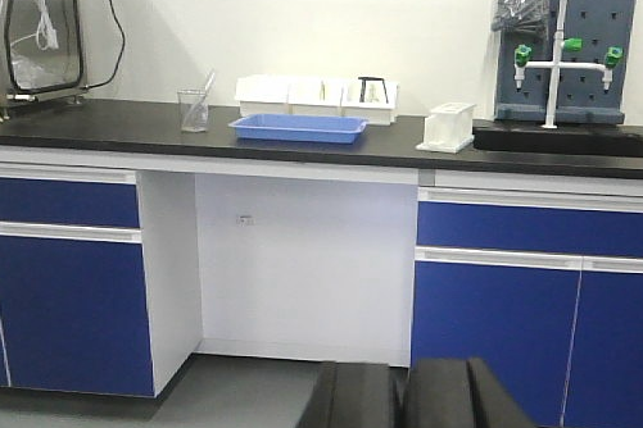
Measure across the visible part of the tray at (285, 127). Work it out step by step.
True size ~ 31.8 cm
Opposite edges: (230, 125), (362, 130)
Size in pixels = sqrt((362 - 230)**2 + (130 - 125)**2) = 132 px
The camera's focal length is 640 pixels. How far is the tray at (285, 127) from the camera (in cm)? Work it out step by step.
Distance = focal length * true size / size in pixels = 640 * 31.8 / 132 = 154.2 cm
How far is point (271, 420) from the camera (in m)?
1.75
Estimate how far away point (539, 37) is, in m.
1.97
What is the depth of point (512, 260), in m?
1.49
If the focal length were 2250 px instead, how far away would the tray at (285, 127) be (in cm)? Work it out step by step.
Distance = focal length * true size / size in pixels = 2250 * 31.8 / 132 = 542.0 cm
